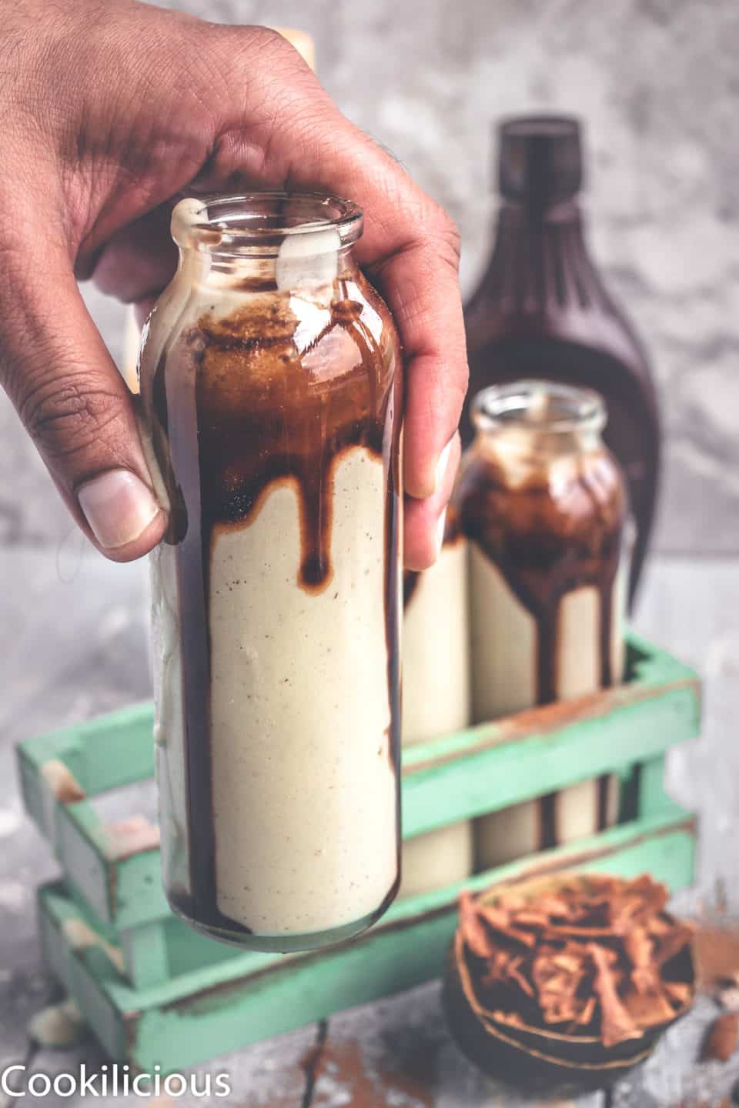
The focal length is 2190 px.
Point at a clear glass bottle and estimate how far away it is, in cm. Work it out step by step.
Pixel: (272, 569)
Edges: (267, 193), (284, 946)
Span in the image = √((284 − 267)² + (946 − 193)²) = 753 px
Actual span ≈ 17.0 cm
Depth = focal length × actual span / span in the image = 2190 × 17.0 / 753 = 49.4 cm
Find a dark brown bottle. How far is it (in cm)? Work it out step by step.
Pixel: (560, 306)
Edges: (504, 123), (633, 589)
Span in the image = √((633 − 504)² + (589 − 123)²) = 484 px
Actual span ≈ 16.9 cm
Depth = focal length × actual span / span in the image = 2190 × 16.9 / 484 = 76.5 cm
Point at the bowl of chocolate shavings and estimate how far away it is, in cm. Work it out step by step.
Pixel: (566, 979)
Edges: (446, 1015), (690, 942)
Span in the image = √((690 − 446)² + (1015 − 942)²) = 255 px
Actual span ≈ 7.1 cm
Depth = focal length × actual span / span in the image = 2190 × 7.1 / 255 = 61.0 cm
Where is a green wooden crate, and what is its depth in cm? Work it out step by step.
Pixel: (406, 951)
Edges: (45, 951), (693, 735)
Span in the image = √((693 − 45)² + (951 − 735)²) = 683 px
Actual span ≈ 20.1 cm
Depth = focal length × actual span / span in the image = 2190 × 20.1 / 683 = 64.4 cm
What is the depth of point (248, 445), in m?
0.479
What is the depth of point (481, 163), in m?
0.935
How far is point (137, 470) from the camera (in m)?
0.486
